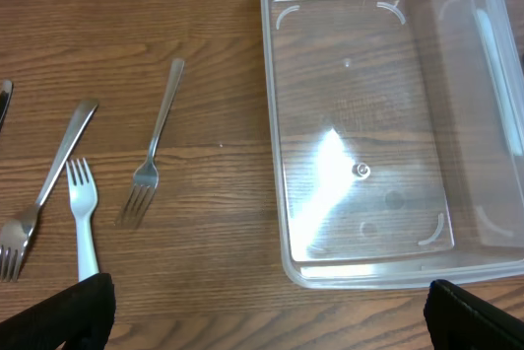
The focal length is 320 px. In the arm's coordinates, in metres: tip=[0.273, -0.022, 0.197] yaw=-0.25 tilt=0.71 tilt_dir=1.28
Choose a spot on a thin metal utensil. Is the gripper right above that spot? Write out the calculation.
Thin metal utensil: pixel (136, 204)
Going straight down, the gripper lands at: (262, 268)
Gap right in the picture ~ -0.121 m
Gap up in the picture ~ 0.057 m
Picture right, in the arm's axes = (cos(yaw), sin(yaw)) = (cos(-0.25), sin(-0.25)) = (0.969, -0.247)
Picture up, in the arm's axes = (-sin(yaw), cos(yaw)) = (0.247, 0.969)
Move = gap right * picture right + gap up * picture up = -0.121 * (0.969, -0.247) + 0.057 * (0.247, 0.969) = (-0.103, 0.085) m
Target = tip + move = (0.273, -0.022) + (-0.103, 0.085) = (0.170, 0.063) m
Distance to move = sqrt((-0.103)**2 + 0.085**2) = 0.134 m
Lined up (within 0.02 m)? 0.134 >= 0.02, so no
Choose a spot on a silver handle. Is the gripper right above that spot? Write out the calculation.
Silver handle: pixel (88, 105)
Going straight down, the gripper lands at: (262, 268)
Gap right in the picture ~ -0.181 m
Gap up in the picture ~ 0.158 m
Picture right, in the arm's axes = (cos(yaw), sin(yaw)) = (cos(-0.25), sin(-0.25)) = (0.969, -0.247)
Picture up, in the arm's axes = (-sin(yaw), cos(yaw)) = (0.247, 0.969)
Move = gap right * picture right + gap up * picture up = -0.181 * (0.969, -0.247) + 0.158 * (0.247, 0.969) = (-0.136, 0.198) m
Target = tip + move = (0.273, -0.022) + (-0.136, 0.198) = (0.137, 0.176) m
Distance to move = sqrt((-0.136)**2 + 0.198**2) = 0.240 m
Lined up (within 0.02 m)? 0.240 >= 0.02, so no
